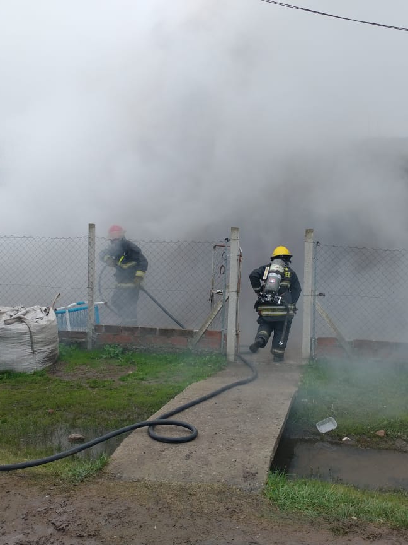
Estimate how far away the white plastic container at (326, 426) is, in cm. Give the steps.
Opposite edges: (317, 429), (336, 420)
Physical size ≈ 16.4 cm
Size in the image = √((336 - 317)² + (429 - 420)²) = 21 px
Focal length ≈ 530 px
Distance from the camera = focal length × physical size / size in the image = 530 × 16.4 / 21 = 413.9 cm
